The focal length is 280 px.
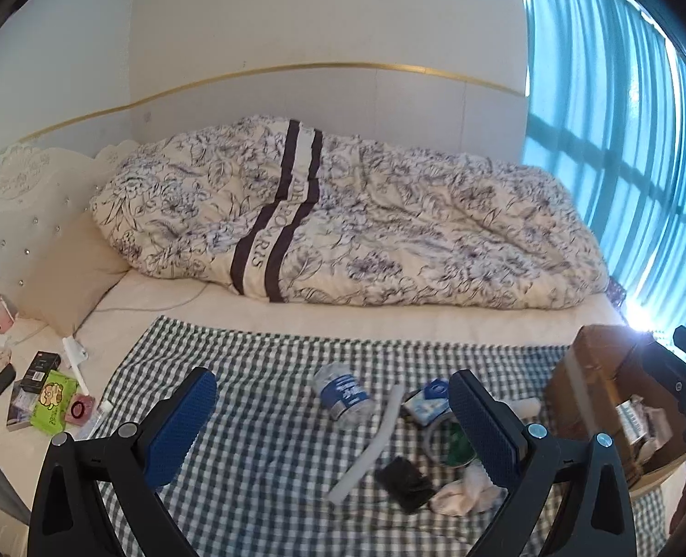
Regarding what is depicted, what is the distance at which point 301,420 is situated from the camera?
375 mm

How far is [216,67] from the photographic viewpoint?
980 mm

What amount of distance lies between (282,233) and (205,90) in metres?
1.024

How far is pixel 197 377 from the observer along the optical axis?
3.58 inches

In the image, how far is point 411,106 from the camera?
1.044 metres

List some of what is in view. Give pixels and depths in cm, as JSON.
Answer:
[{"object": "flowered quilt", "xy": [365, 224], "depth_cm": 77.0}, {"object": "white strip", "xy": [376, 447], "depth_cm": 34.0}, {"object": "checked cloth", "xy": [259, 480], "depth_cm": 29.2}, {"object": "plastic bottle", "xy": [342, 395], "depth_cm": 36.0}, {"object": "bed", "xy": [388, 324], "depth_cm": 55.6}]

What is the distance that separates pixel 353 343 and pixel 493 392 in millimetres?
267

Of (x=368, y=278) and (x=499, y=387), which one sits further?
(x=368, y=278)

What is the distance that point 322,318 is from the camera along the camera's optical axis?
57.3 cm

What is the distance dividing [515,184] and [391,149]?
0.434 meters

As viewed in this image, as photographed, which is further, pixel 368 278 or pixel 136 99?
pixel 136 99

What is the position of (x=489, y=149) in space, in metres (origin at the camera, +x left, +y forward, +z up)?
(-0.690, 1.099, 0.607)

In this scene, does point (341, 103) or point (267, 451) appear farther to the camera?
point (341, 103)

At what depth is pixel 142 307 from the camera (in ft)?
1.883

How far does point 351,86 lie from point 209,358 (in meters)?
1.163

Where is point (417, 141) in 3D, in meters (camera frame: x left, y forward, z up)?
(-0.336, 1.125, 0.612)

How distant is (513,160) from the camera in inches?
43.47

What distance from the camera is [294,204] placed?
777 millimetres
